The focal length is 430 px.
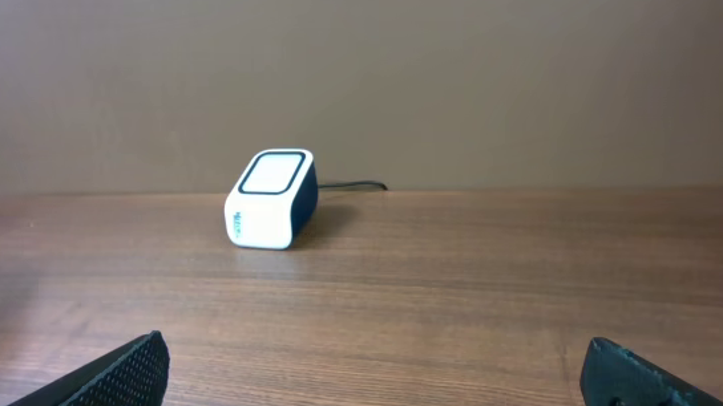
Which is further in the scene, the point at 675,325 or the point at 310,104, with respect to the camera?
the point at 310,104

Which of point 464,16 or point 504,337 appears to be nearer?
point 504,337

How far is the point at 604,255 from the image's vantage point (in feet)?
1.444

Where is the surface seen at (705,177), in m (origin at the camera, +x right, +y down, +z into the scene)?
(0.455, -0.034, 0.551)

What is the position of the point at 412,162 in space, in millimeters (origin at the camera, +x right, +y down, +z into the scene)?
(76, -60, 630)

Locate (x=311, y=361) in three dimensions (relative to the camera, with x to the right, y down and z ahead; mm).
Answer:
(-40, 130, 355)

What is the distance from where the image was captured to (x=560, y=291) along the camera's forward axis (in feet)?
1.304

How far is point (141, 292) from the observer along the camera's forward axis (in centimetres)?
47.8

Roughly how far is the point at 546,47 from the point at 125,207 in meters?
0.675

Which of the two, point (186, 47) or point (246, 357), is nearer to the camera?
point (246, 357)

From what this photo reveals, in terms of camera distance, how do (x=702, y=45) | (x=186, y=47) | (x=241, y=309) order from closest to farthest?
(x=241, y=309) → (x=702, y=45) → (x=186, y=47)

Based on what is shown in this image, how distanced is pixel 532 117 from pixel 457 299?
11.55 inches

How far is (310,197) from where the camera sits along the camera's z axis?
565 millimetres

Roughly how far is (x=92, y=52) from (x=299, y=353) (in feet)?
1.903

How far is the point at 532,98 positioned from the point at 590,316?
0.302 meters

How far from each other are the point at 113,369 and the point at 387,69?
546mm

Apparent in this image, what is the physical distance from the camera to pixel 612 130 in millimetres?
550

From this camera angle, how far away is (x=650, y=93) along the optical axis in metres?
0.520

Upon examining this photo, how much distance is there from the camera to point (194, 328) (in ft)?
1.349

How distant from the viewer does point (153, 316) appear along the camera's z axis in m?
0.437

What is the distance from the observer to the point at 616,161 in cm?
56.7

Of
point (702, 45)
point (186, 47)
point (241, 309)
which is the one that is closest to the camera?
point (241, 309)

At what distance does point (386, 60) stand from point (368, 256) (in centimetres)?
26.4
